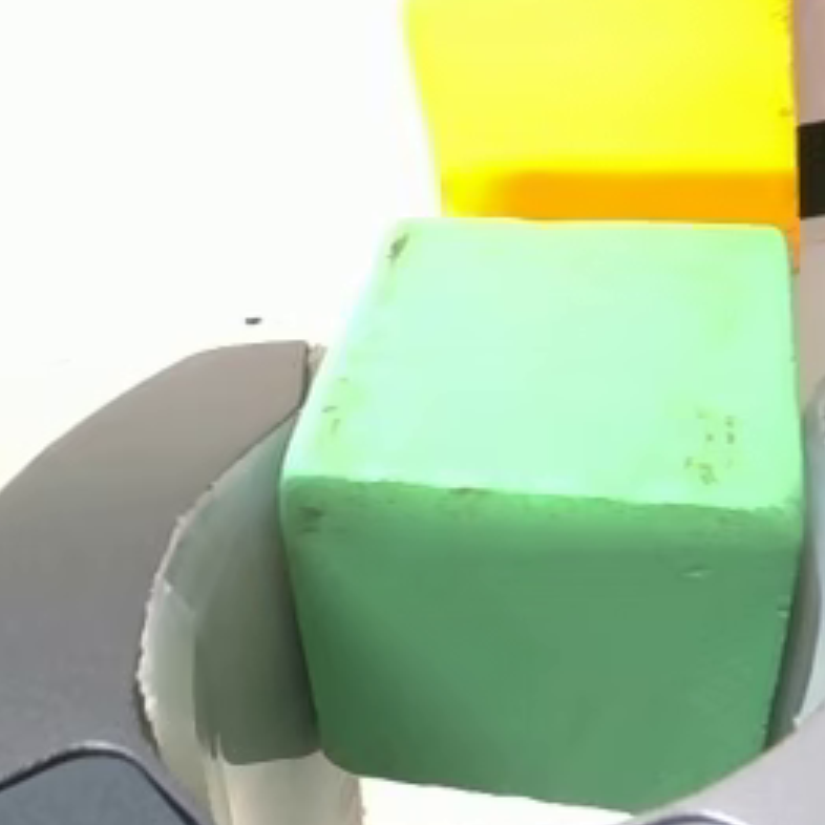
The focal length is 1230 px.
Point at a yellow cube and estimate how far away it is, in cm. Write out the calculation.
Pixel: (609, 45)
Edges: (404, 42), (788, 24)
Span in the image = sqrt((788 - 404)^2 + (42 - 24)^2) = 384 px
Physical span: about 3.9 cm
Distance from the camera = focal length * physical span / span in the image = 1230 * 3.9 / 384 = 12.5 cm
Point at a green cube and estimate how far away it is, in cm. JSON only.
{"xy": [552, 502], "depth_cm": 9.2}
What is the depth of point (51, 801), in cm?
7.1
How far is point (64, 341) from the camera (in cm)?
28.2
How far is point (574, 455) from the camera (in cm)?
9.5
